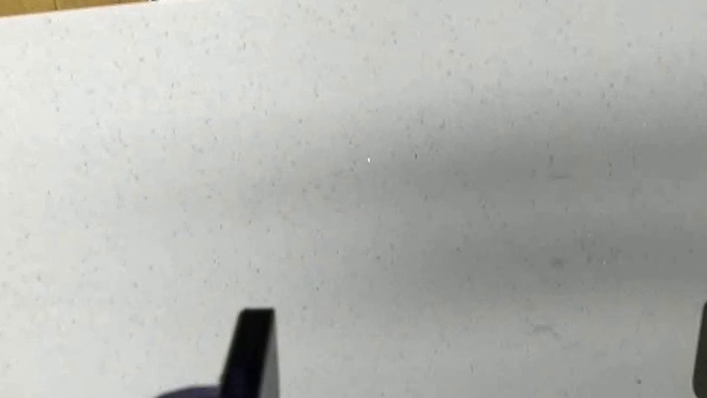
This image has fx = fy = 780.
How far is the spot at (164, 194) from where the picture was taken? 62.5 cm.
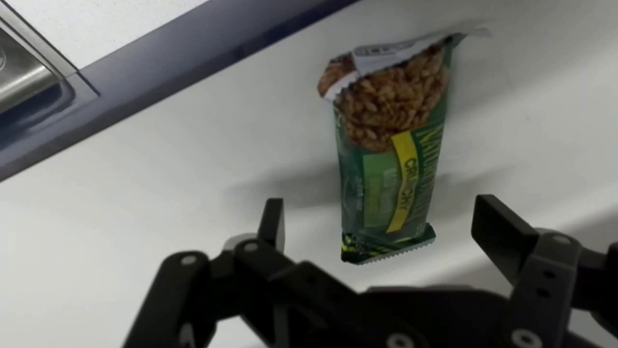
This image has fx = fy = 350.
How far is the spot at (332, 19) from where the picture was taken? 11.8 cm.
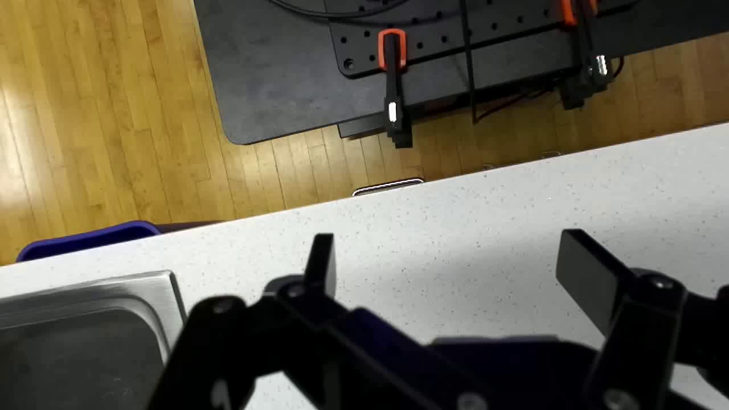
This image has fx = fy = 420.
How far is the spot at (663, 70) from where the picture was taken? 118.9 cm.
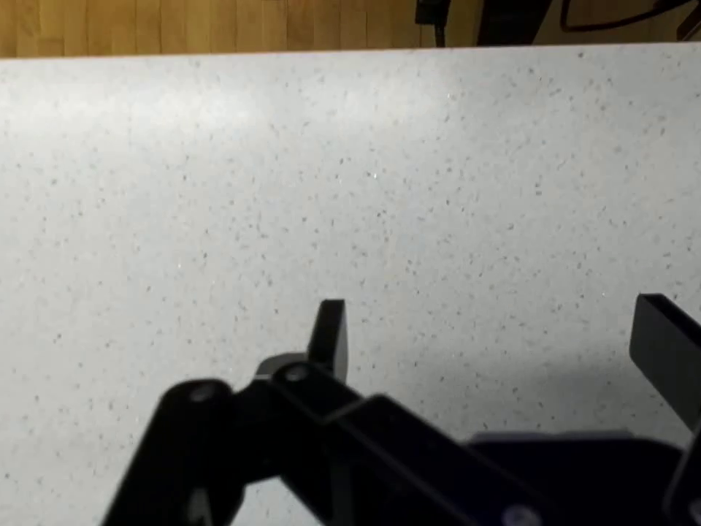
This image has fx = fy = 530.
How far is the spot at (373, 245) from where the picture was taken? 29.8 cm.
